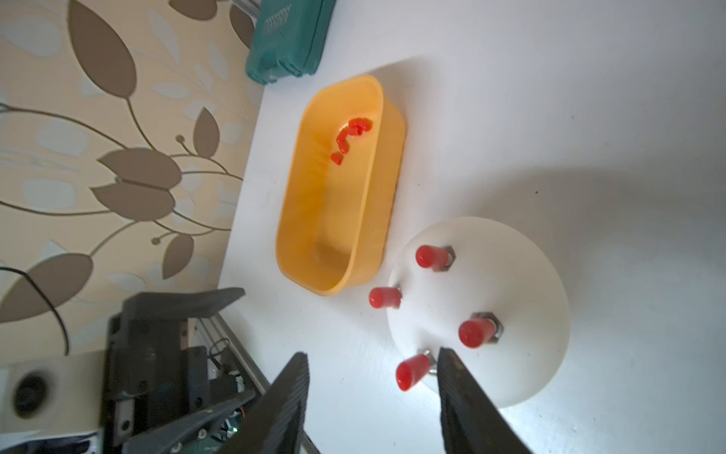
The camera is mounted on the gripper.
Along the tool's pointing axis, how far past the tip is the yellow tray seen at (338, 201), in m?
0.300
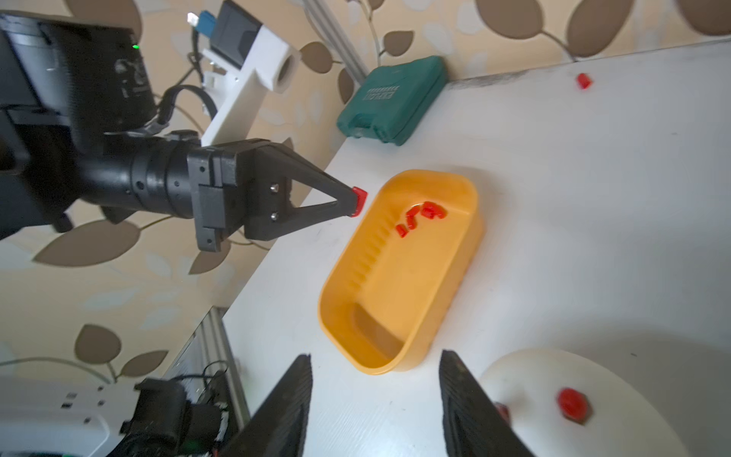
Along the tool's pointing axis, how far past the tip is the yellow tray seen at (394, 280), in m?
0.245
